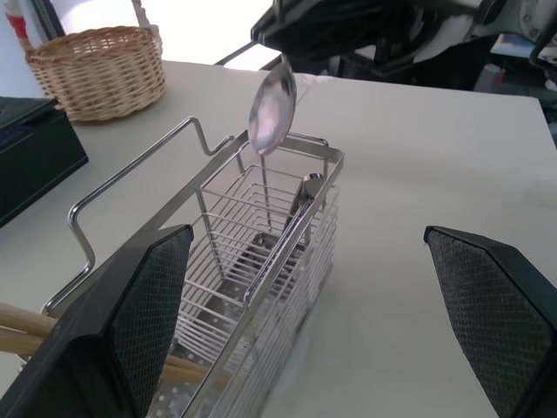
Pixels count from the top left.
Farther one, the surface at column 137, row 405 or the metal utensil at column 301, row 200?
the metal utensil at column 301, row 200
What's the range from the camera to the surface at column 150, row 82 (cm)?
56.3 cm
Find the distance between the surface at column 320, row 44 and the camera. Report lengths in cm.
19.2 cm
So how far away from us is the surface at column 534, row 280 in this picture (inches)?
2.6 in
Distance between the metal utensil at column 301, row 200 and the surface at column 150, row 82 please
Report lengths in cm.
47.1 cm
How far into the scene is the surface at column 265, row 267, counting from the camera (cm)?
19.4 cm
